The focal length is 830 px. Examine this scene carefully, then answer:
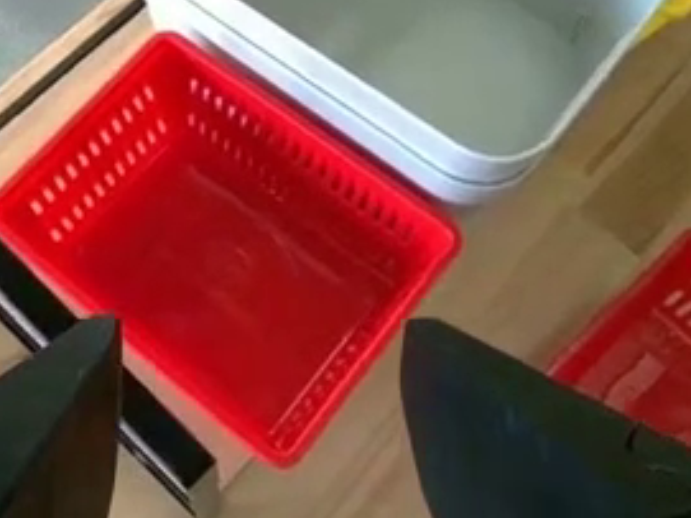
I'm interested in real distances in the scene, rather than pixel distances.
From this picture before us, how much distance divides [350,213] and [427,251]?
0.044 meters

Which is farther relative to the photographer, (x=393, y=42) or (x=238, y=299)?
(x=393, y=42)

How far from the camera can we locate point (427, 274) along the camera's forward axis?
330 millimetres

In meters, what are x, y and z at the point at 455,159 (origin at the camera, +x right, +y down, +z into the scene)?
(0.039, -0.038, 0.320)

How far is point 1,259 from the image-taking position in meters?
0.240

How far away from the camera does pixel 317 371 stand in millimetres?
399

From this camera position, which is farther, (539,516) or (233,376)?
(233,376)

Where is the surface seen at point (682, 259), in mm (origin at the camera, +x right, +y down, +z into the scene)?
(147, -1, 399)

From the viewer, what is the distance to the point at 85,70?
1.468 ft

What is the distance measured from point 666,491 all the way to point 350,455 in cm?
33.2

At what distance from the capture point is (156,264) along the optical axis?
405mm

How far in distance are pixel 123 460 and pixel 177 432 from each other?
0.176 meters

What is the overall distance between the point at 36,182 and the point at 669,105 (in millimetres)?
342

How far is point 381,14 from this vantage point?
0.475 metres

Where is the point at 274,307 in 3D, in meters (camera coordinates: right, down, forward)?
(-0.036, 0.024, 0.408)

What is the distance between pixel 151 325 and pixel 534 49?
0.855 feet

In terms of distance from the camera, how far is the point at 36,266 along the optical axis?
1.077 ft

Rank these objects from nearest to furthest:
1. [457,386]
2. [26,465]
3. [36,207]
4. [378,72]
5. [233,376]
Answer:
[26,465]
[457,386]
[36,207]
[233,376]
[378,72]

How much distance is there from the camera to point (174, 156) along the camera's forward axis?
419 mm

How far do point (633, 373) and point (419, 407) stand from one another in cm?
34.0

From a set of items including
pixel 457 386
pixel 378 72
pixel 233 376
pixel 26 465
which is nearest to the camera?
pixel 26 465

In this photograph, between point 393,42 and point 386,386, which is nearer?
point 386,386

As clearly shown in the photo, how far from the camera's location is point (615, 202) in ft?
1.489
